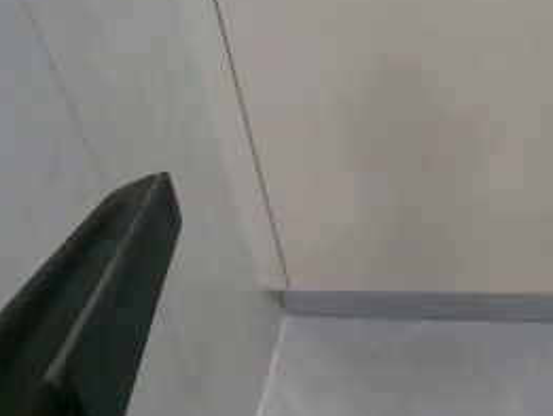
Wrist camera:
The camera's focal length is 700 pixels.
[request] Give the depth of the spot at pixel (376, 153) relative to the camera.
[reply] Around 71.5 cm.
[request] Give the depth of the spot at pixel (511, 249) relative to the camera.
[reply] Around 76.0 cm.
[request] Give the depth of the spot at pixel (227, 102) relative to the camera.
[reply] Around 71.4 cm.
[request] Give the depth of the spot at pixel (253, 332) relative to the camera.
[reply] Around 85.0 cm.
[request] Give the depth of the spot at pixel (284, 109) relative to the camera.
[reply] Around 70.5 cm.
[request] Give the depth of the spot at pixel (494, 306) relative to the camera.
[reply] Around 89.5 cm.
